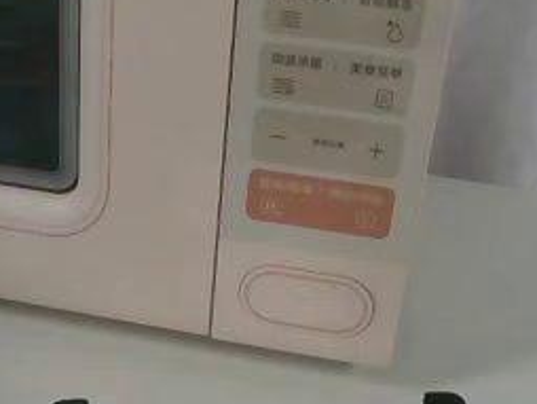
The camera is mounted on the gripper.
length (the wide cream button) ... 6 centimeters
